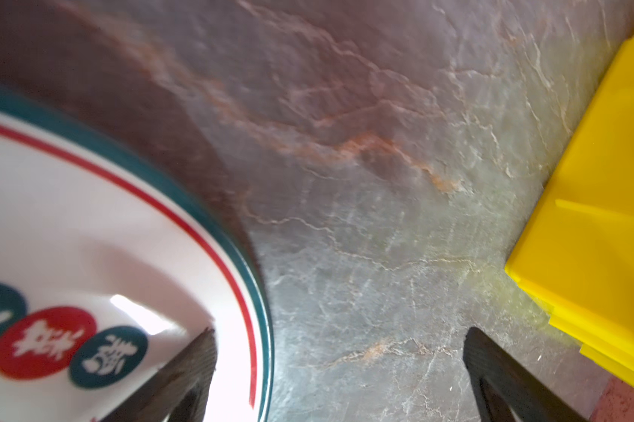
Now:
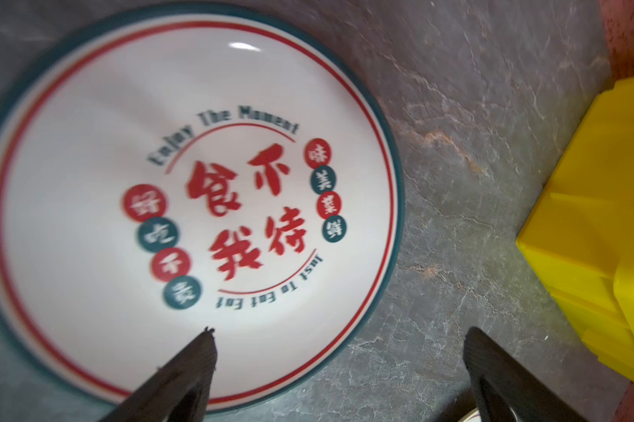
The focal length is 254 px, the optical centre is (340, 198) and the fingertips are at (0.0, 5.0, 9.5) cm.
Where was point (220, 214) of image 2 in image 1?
out of view
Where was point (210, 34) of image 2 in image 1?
out of view
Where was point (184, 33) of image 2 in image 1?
out of view
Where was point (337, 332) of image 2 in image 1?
out of view
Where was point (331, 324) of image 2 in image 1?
out of view
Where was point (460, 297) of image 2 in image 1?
[426, 363]
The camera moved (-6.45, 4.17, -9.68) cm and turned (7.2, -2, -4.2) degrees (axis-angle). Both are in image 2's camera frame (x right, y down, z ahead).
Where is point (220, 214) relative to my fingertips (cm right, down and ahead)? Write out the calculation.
In image 1: out of view, so can't triangulate
Estimated depth: about 14.6 cm
Right of the camera = (x - centre x) * depth / focal length = (220 - 340) * 14.6 / 254 = -6.9 cm
Down from the camera = (y - centre y) * depth / focal length = (214 - 198) * 14.6 / 254 = 0.9 cm
From the fingertips = (right, down, depth) - fingertips = (-6.9, 0.9, 14.6) - (0.0, 5.0, 9.5) = (-6.9, -4.1, 5.1) cm
Between the fingers? no
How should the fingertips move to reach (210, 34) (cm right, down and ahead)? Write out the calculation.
In image 1: out of view, so can't triangulate
Estimated depth: about 12.7 cm
Right of the camera: about -6.5 cm
Down from the camera: about -7.7 cm
From the fingertips = (right, down, depth) - fingertips = (-6.5, -7.7, 12.7) - (0.0, 5.0, 9.5) = (-6.5, -12.7, 3.2) cm
Between the fingers? no
